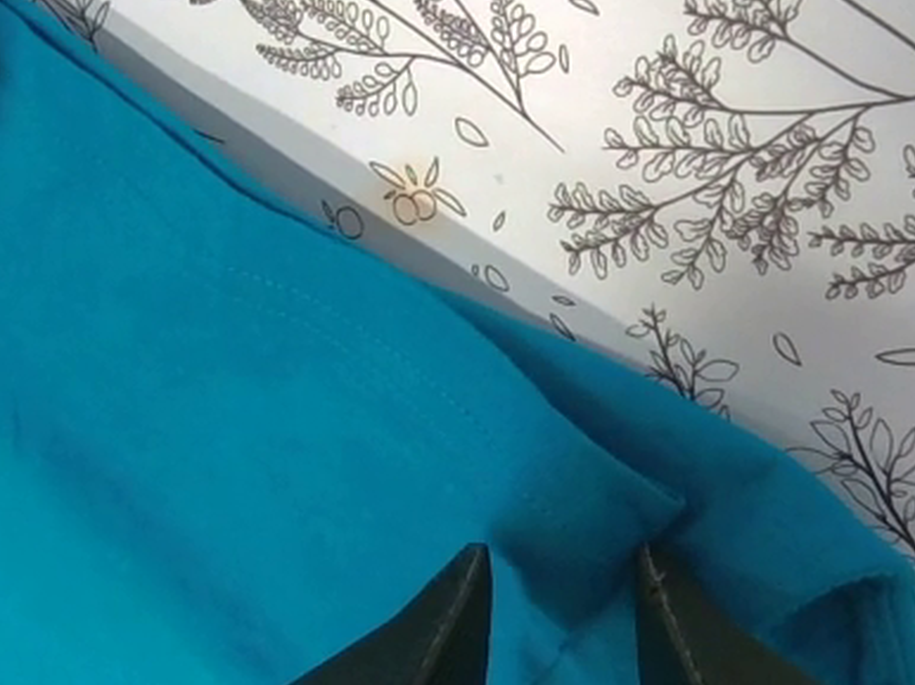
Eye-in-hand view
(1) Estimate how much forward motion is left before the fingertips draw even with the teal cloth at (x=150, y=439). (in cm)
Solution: 4 centimetres
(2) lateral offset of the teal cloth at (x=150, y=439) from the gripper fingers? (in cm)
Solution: 9 centimetres left
